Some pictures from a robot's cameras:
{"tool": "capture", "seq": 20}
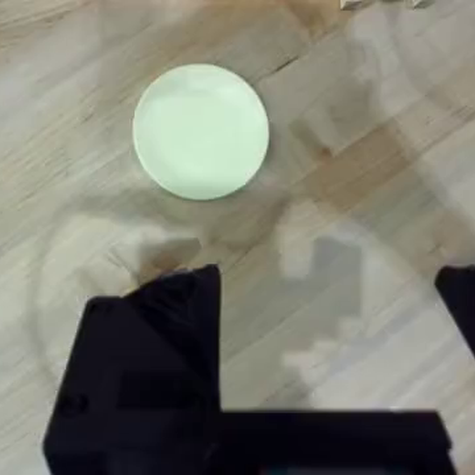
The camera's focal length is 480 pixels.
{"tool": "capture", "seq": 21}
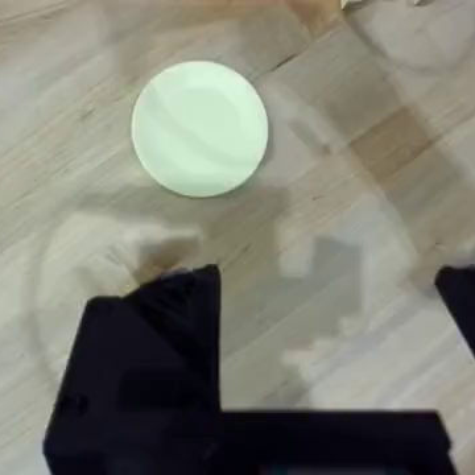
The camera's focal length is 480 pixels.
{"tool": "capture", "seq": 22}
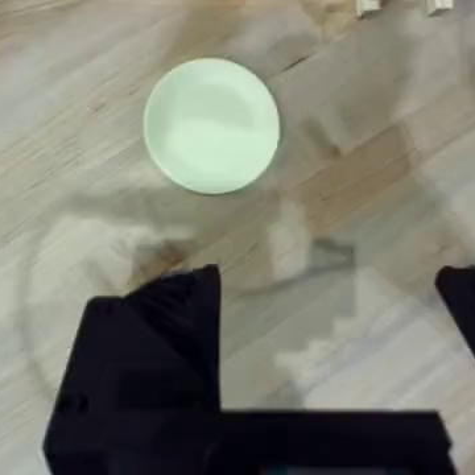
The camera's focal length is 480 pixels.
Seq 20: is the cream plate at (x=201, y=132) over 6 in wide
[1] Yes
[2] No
2
